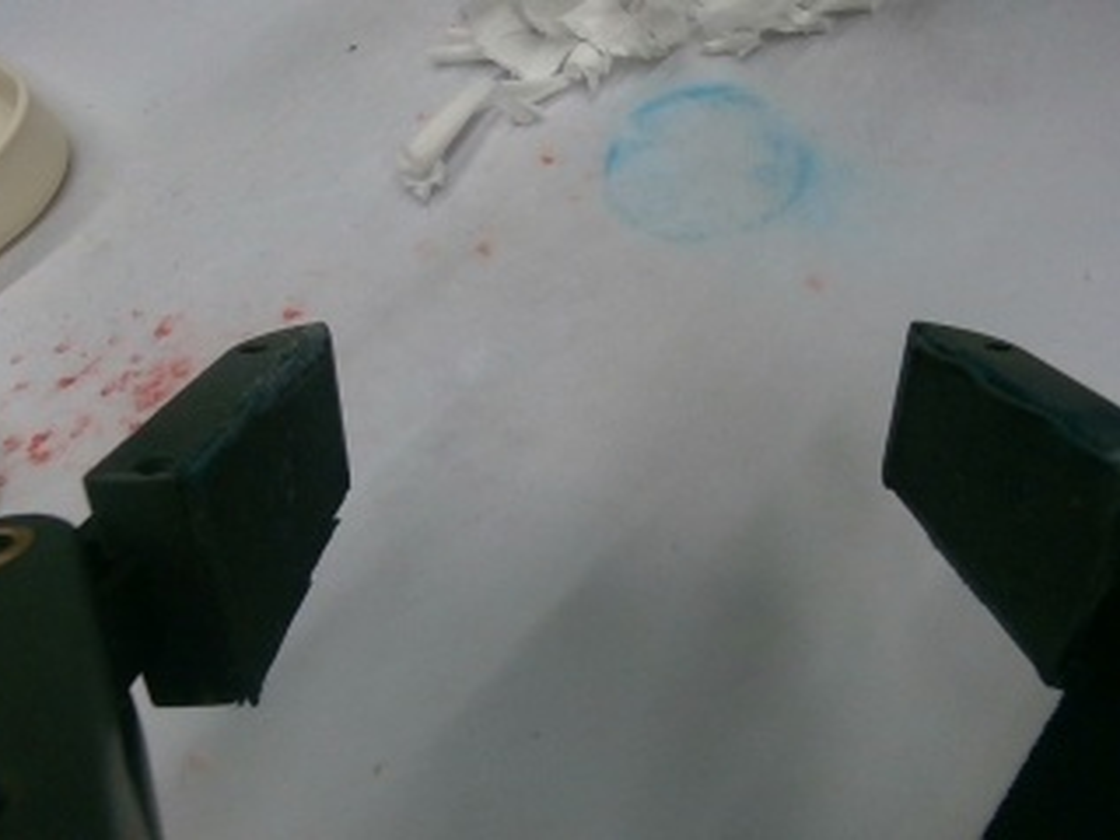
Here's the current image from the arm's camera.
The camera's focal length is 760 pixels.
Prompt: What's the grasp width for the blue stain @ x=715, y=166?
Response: 46 mm

